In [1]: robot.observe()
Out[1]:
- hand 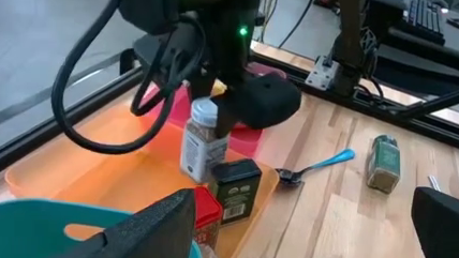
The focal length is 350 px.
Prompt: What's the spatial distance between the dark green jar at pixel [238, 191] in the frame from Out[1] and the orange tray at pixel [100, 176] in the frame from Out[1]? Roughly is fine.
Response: 8 in

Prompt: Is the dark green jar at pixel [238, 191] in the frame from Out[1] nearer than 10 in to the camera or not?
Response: No

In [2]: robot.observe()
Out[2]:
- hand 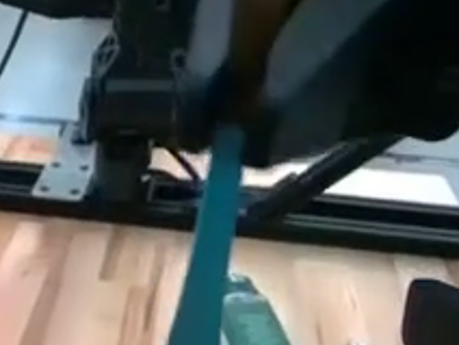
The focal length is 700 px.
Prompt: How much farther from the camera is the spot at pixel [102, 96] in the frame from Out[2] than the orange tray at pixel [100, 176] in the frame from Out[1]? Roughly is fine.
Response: 5 in

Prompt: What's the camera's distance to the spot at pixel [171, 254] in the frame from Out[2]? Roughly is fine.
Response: 25 in

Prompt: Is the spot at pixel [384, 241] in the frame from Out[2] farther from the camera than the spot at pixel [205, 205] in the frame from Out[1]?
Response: Yes

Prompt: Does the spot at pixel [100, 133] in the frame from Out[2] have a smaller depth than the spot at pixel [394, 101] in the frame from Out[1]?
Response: Yes

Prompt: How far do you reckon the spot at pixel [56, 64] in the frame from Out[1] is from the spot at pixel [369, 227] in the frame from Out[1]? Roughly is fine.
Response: 96 in

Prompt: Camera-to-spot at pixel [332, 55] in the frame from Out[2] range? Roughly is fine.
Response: 4 in

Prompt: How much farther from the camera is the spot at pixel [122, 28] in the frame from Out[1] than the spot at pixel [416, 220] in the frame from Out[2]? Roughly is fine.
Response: 91 in

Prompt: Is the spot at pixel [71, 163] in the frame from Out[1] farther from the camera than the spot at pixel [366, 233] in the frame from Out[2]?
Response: No

